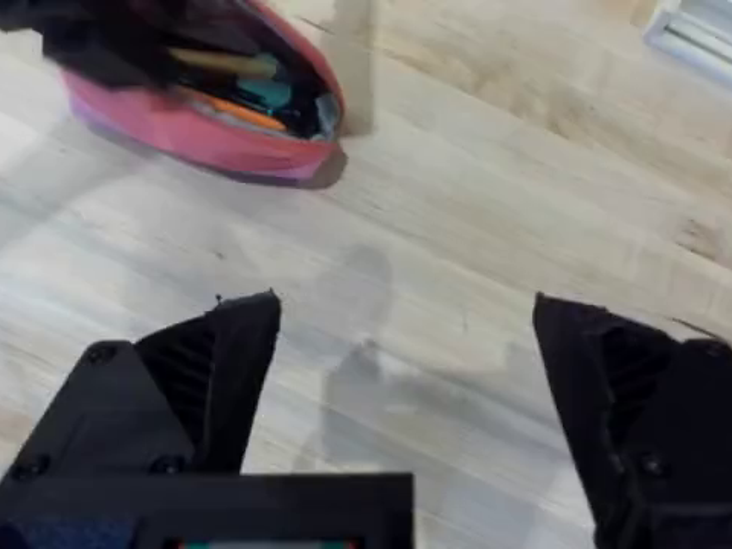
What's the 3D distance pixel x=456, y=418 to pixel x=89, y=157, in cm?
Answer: 36.0 cm.
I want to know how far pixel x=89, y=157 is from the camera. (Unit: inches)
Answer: 18.4 in.
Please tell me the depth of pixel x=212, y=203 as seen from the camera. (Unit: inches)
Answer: 18.1 in.
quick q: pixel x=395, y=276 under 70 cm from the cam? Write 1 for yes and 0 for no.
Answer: 1
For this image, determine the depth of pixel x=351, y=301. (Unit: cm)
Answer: 44.4 cm.
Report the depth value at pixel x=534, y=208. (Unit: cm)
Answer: 45.1 cm.
